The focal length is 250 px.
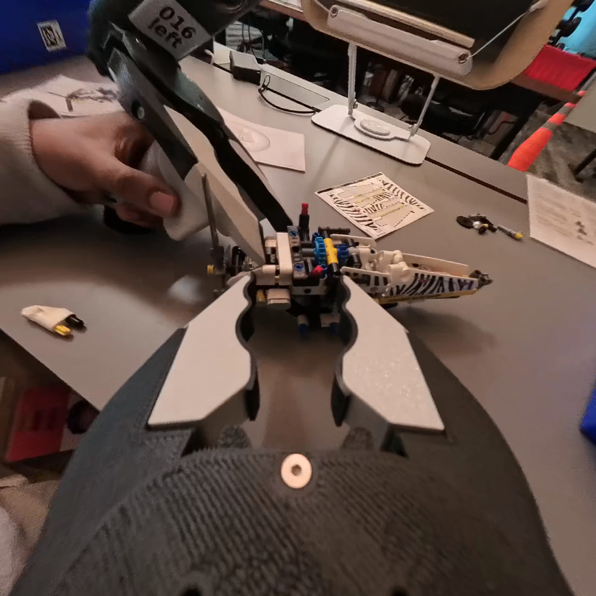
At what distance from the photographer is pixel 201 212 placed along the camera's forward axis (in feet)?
0.511

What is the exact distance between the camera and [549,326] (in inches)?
10.16

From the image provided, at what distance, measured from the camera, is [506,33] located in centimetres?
30.7

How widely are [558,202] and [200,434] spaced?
0.685 metres

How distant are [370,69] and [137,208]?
14.574ft

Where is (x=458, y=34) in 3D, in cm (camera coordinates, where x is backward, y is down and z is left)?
(-31.7, -33.4, -20.4)

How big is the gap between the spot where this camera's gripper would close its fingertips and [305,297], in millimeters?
23

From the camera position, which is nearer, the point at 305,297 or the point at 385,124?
the point at 305,297

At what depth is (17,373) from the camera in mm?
217

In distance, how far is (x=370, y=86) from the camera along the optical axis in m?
3.243

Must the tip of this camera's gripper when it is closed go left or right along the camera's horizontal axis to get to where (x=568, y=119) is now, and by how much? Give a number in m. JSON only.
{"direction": "right", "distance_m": 5.350}

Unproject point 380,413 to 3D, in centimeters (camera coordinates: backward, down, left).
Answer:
(-6.4, 3.0, -2.1)

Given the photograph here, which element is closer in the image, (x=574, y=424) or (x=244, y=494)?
(x=244, y=494)

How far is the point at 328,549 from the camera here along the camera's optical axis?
4.0 cm

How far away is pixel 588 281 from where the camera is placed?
0.325 meters

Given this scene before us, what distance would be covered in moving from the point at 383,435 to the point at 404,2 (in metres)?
0.512

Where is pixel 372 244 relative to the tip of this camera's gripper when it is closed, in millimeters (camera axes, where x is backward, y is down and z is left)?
(-42, -27, -58)

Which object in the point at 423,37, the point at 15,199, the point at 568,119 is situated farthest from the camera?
the point at 568,119

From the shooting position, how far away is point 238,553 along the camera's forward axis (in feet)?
0.131

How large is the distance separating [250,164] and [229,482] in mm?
206

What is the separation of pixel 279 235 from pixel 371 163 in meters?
0.331

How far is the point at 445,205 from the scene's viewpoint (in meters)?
0.377

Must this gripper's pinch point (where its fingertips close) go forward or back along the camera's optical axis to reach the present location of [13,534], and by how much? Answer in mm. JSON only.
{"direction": "back", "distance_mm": 22}

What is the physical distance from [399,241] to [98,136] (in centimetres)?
28.9

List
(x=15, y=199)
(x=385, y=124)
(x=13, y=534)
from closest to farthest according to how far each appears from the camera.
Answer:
1. (x=13, y=534)
2. (x=15, y=199)
3. (x=385, y=124)

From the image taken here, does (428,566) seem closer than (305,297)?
Yes

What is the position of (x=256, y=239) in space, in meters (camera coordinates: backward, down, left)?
(-0.151, -0.035, 0.025)
